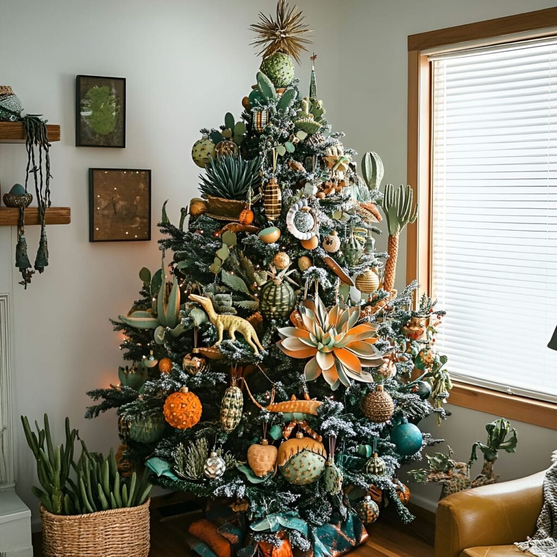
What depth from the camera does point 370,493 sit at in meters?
2.92

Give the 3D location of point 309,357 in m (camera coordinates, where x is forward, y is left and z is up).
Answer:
(2.57, -0.11, -0.29)

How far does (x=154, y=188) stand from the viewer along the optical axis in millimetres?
3246

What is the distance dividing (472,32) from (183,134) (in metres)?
1.39

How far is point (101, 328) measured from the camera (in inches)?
125

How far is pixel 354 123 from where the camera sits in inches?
144

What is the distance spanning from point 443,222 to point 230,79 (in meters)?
1.27

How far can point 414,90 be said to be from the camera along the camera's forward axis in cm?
328

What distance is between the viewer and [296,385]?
259 cm

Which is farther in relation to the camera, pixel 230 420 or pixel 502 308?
pixel 502 308

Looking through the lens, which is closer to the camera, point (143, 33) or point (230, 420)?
point (230, 420)

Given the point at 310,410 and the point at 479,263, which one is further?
the point at 479,263

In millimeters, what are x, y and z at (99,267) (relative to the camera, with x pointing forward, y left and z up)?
(3143, 821, 49)

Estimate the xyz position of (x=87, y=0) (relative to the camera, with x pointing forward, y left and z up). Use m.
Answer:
(3.01, 0.84, 1.22)

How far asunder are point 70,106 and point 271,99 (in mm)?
946

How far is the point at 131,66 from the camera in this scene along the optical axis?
3139mm

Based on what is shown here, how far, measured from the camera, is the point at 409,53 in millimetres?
3297

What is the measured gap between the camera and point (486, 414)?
308 cm

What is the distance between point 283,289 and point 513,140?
49.8 inches

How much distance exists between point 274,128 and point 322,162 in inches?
9.9

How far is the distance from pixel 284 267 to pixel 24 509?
1.38 meters
